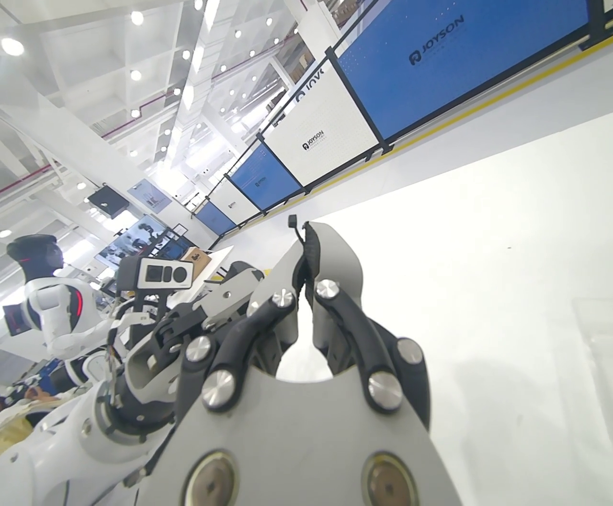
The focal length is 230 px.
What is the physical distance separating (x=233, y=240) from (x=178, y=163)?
343.5 cm

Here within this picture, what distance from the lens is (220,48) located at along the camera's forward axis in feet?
15.194

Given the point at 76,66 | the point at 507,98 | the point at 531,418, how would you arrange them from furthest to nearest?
the point at 76,66
the point at 507,98
the point at 531,418

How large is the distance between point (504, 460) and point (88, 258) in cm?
670.8

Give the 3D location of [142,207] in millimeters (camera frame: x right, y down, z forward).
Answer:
(-3673, -813, 4647)

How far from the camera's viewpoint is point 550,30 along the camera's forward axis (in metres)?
1.386

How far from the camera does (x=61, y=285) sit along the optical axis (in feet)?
3.962

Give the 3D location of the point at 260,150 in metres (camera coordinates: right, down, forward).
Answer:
(-0.688, -1.296, 2.980)

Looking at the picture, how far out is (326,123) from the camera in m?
2.419

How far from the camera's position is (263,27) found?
16.490 feet

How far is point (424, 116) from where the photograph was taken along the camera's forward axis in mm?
2044

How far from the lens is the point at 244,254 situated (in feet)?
10.373

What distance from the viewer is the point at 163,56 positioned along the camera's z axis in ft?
14.295

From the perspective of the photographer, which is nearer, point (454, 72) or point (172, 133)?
point (454, 72)

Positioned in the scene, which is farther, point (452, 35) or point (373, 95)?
point (373, 95)

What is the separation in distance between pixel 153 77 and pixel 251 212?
12.681 ft

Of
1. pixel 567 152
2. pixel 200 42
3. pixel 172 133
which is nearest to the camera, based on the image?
pixel 567 152

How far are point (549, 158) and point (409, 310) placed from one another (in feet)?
0.942

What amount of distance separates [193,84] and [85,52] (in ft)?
5.912

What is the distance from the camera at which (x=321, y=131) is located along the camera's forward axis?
250.9 centimetres

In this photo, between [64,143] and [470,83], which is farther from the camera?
[64,143]

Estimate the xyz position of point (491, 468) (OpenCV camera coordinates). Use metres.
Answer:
(0.137, 0.171, 0.164)

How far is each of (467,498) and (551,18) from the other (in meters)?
2.475
